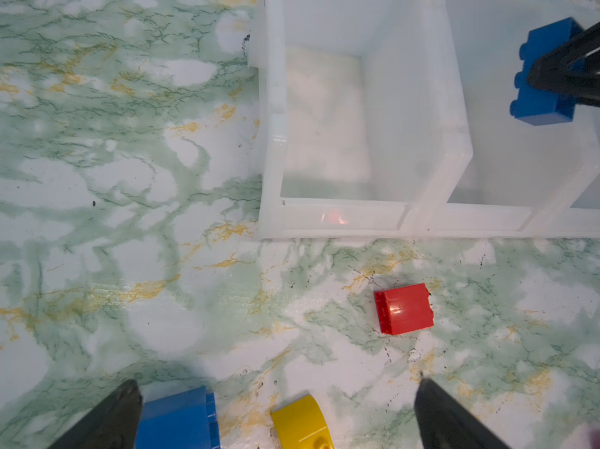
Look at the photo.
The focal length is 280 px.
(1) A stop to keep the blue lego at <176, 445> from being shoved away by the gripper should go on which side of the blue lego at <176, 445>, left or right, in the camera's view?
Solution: left
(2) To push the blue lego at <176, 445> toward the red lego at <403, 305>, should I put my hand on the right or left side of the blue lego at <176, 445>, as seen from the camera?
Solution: left
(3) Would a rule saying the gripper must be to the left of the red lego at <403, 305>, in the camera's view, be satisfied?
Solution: yes
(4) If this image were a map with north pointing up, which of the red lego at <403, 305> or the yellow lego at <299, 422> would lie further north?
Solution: the red lego
